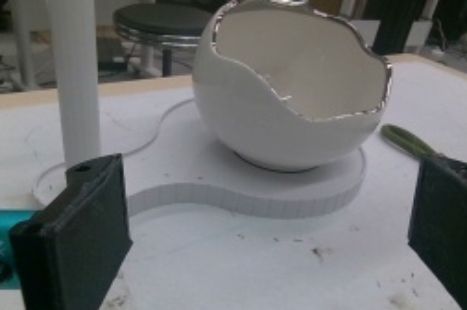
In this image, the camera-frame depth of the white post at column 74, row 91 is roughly 20.4 cm.
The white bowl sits 33.7 cm from the camera.
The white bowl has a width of 12.4 cm.
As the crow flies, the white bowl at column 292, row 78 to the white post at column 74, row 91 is 19.0 cm.
